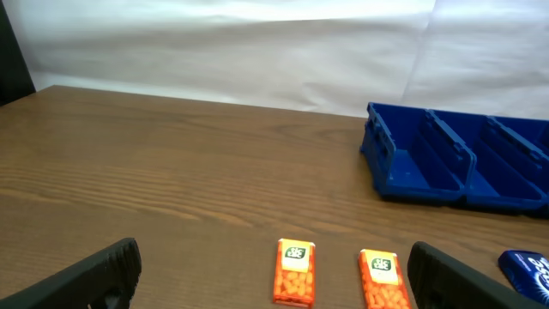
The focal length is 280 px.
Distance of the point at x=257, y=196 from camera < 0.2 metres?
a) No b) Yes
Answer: a)
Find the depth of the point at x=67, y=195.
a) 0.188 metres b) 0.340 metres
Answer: b)
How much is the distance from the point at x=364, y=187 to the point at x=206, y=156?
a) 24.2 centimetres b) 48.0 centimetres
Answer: a)
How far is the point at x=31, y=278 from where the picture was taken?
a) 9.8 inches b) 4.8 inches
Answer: a)
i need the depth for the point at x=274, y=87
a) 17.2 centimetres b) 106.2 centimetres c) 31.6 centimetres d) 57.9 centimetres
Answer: d)
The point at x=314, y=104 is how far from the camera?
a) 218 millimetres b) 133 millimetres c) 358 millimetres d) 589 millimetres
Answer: d)
